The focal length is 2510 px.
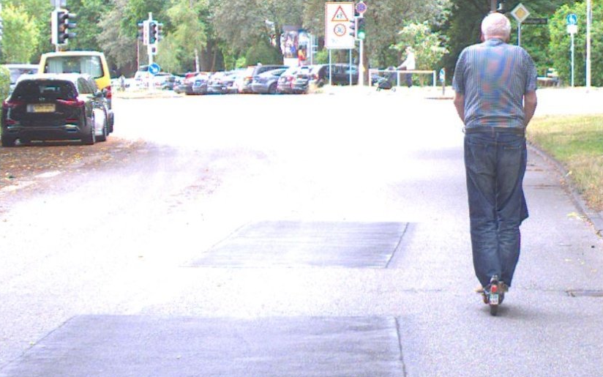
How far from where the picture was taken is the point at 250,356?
13.3m

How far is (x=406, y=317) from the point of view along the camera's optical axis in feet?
51.4

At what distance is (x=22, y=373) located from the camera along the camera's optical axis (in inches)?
500

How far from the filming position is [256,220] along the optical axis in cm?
2541

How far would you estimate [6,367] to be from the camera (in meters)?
13.0

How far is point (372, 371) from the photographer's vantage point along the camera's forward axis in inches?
502

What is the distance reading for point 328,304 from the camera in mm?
16470

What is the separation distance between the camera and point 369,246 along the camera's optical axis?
70.8 ft

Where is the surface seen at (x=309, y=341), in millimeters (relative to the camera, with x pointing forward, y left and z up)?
(14024, -45, -846)

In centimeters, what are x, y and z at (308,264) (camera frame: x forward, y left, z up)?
(1977, -5, -60)

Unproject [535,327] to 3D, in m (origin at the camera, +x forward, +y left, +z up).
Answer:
(15.23, -1.42, -0.84)

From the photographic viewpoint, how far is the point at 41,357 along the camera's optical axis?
1338 centimetres
